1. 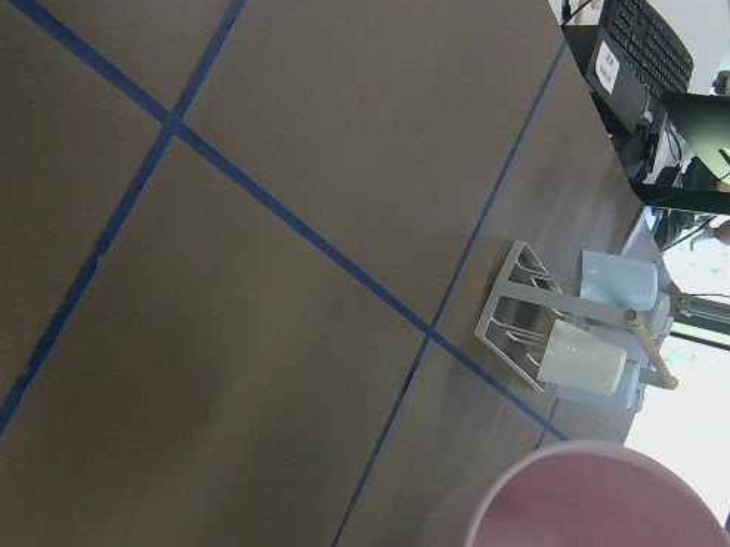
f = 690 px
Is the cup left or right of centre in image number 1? right
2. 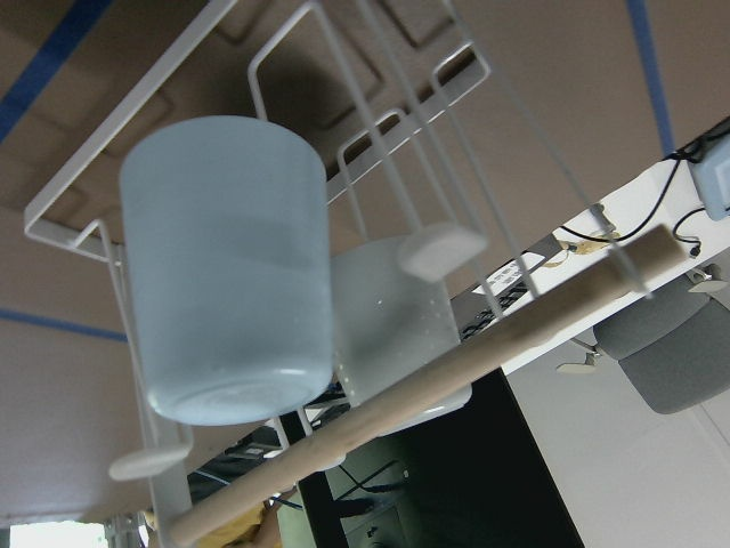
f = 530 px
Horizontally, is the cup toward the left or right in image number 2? left
